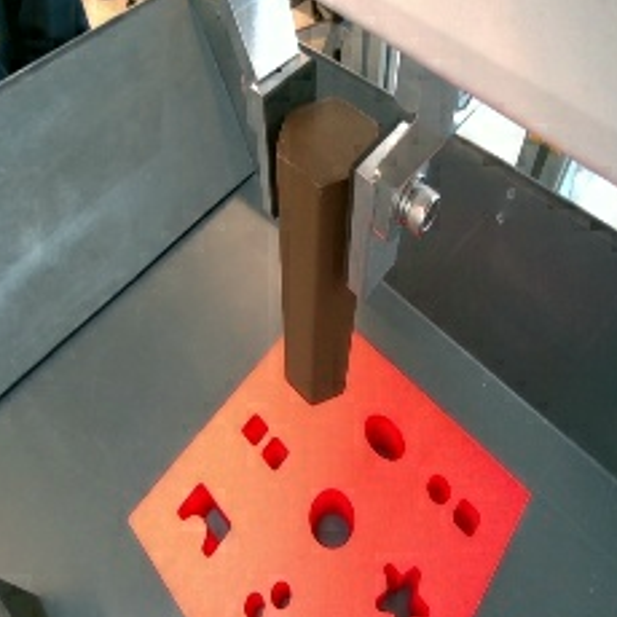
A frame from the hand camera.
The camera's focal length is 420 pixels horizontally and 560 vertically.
Input: Say how much deeper the spot at 151,9 sits than the spot at 283,119. Give it in cm.
Output: Just about 37.2 cm.
Input: Quick one: depth of the spot at 30,197 in cm?
Output: Approximately 45.3 cm.
Input: Can you tell how far the spot at 122,454 is from the camera in cm?
Output: About 41.1 cm from the camera.
Input: Depth of the spot at 553,368 from the viewer in cm?
Output: 37.7 cm from the camera.
